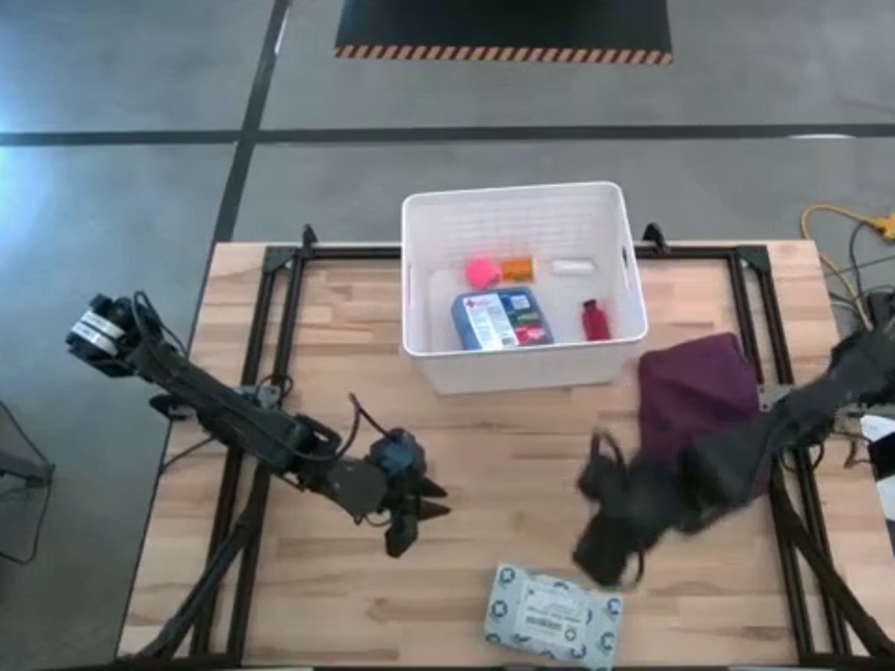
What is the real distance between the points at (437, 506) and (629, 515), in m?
0.342
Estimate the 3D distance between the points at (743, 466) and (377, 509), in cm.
47.7
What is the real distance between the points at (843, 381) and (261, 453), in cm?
65.0
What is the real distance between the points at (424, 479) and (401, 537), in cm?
12.3
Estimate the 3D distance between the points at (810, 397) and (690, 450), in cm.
13.6
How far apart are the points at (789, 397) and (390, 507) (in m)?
0.513
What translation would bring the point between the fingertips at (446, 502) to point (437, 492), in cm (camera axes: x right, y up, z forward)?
-1.4, 1.4, 0.0
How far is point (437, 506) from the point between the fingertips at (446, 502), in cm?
3.2
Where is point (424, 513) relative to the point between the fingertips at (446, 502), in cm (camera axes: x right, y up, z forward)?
-2.8, -0.5, -3.8
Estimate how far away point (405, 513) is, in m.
0.766
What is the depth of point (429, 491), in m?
0.866
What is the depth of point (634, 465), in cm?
76.6
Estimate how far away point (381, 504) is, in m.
0.793
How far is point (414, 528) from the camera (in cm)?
75.4
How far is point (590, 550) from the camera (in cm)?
67.2
